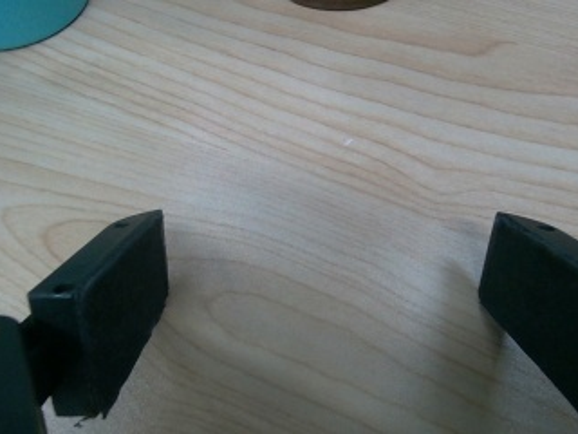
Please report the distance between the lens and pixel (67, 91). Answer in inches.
approximately 5.3 inches
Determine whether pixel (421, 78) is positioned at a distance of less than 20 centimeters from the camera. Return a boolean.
true
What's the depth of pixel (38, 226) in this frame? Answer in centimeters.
approximately 11.0 centimeters
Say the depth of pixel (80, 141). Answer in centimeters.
approximately 12.4 centimeters
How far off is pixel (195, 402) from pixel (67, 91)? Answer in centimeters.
approximately 11.1 centimeters
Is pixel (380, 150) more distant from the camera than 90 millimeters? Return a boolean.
true
